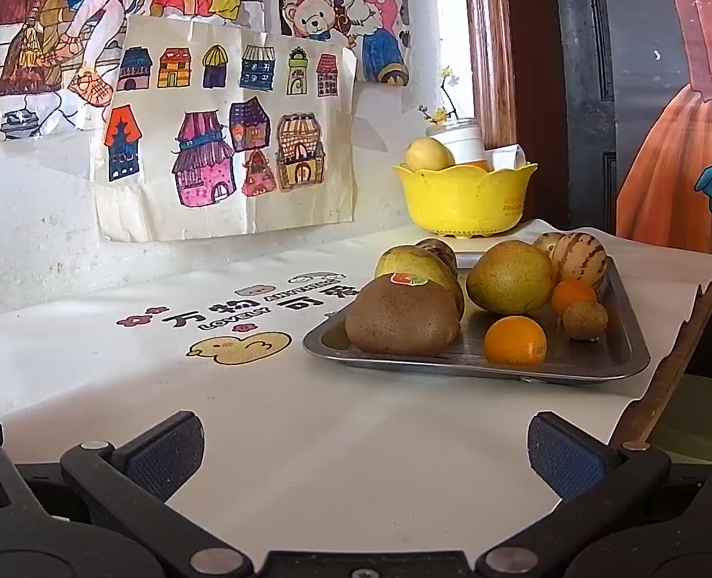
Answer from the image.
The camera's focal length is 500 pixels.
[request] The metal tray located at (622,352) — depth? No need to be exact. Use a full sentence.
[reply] The camera is separated from the metal tray located at (622,352) by 26 centimeters.
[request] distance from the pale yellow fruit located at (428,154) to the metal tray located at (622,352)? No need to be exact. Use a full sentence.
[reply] The real-world distance between the pale yellow fruit located at (428,154) and the metal tray located at (622,352) is approximately 44 centimeters.
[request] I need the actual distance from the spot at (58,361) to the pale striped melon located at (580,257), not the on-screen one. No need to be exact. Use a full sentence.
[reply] The 3D distance between the spot at (58,361) and the pale striped melon located at (580,257) comes to 40 centimeters.
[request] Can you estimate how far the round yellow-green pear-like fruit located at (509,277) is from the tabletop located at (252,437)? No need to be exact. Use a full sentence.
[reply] Between the tabletop located at (252,437) and the round yellow-green pear-like fruit located at (509,277), the distance is 21 centimeters.
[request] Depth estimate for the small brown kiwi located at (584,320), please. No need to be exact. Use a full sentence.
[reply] The camera is separated from the small brown kiwi located at (584,320) by 29 centimeters.
